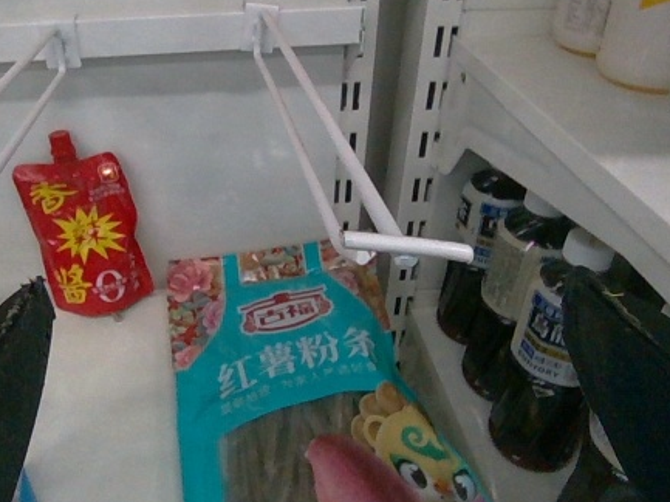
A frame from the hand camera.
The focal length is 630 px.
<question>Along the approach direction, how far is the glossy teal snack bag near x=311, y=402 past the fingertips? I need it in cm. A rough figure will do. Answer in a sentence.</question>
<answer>In the pointing direction, the distance still to close between the jaws and the glossy teal snack bag near x=311, y=402 is 21 cm.</answer>
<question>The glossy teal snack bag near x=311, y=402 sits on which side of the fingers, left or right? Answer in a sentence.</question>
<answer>To bring the tool in line with the glossy teal snack bag near x=311, y=402, nudge it right.</answer>
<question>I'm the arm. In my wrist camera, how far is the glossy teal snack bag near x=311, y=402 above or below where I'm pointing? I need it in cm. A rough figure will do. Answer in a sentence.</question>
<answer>In the end effector frame, the vertical misalignment between the approach axis and the glossy teal snack bag near x=311, y=402 is 29 cm down.</answer>
